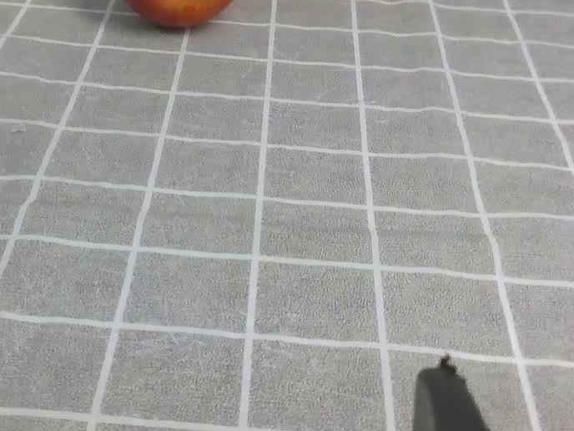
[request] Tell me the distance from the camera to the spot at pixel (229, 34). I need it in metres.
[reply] around 0.437 meters
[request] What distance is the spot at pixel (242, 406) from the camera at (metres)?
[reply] around 0.249 meters
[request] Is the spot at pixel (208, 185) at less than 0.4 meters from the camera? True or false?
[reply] true
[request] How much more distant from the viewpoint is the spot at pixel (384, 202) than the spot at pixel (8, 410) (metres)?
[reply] around 0.097 meters
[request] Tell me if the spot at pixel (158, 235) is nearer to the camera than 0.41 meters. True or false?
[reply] true
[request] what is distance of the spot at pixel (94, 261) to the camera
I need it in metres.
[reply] around 0.292 meters
